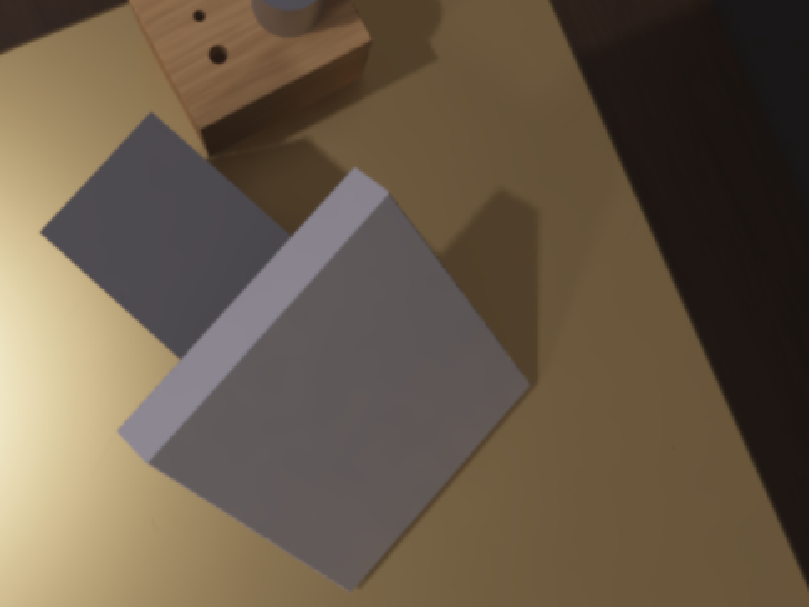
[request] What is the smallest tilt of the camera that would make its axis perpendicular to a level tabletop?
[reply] 6 deg
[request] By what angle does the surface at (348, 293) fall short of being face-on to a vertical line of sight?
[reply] 56 deg
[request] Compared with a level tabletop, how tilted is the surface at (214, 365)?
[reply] 34 deg
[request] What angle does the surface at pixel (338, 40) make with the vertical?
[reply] 90 deg
